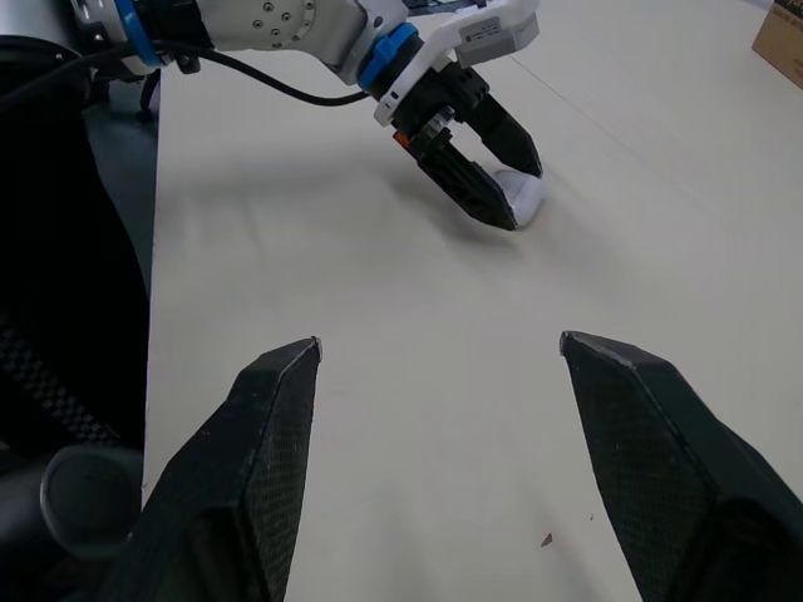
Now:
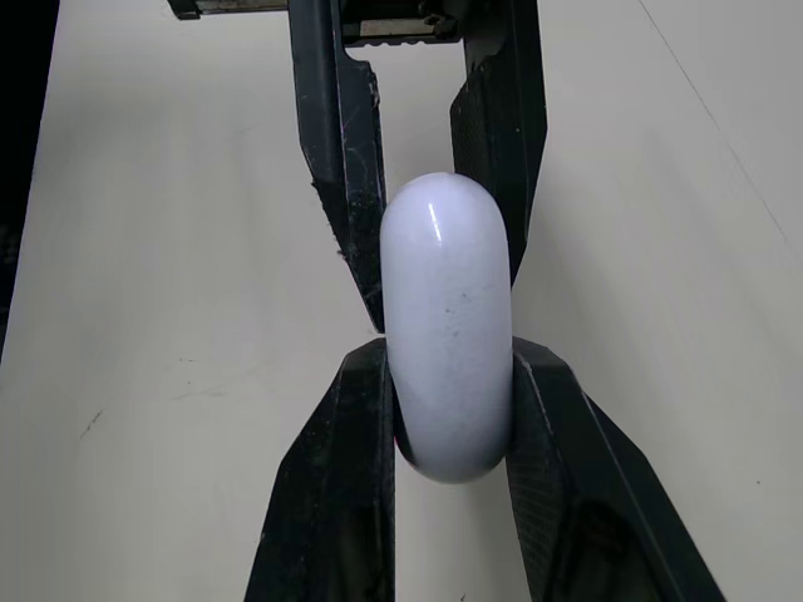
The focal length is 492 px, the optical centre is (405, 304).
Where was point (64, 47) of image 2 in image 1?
[165, 178]
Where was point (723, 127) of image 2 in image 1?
[676, 181]
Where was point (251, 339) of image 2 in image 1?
[353, 350]
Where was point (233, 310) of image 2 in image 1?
[335, 332]
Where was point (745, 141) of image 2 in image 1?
[695, 187]
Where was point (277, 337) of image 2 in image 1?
[375, 346]
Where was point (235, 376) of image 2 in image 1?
[345, 377]
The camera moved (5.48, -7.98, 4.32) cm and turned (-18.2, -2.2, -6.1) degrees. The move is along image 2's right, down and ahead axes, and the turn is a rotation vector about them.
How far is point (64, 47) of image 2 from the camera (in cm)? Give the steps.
Match in image 1: (165, 178)
Lens distortion: small
Without the rotation = (165, 178) rotated by (18.2, 2.2, 6.1) degrees = (178, -35)
Shift in x = 178 - 64 = 114 px
Pixels from centre = 178 - 405 = -227 px
Depth = (focal length · move right - pixels from centre · move ahead) / shift = (492 · 5.48 - (-227) · 4.32) / 114 = (2696.16 - (-980.64)) / 114 = 3676.8 / 114 = 32.3 cm
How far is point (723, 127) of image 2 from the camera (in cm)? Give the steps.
Match in image 1: (676, 181)
Lens distortion: small
Without the rotation = (676, 181) rotated by (18.2, 2.2, 6.1) degrees = (764, 26)
Shift in y = 26 - 127 = -101 px
Pixels from centre = 26 - 304 = -278 px
Depth = (focal length · move down - pixels from centre · move ahead) / shift = (492 · (-7.98) - (-278) · 4.32) / (-101) = (-3926.16 - (-1200.96)) / (-101) = -2725.2 / (-101) = 27.0 cm
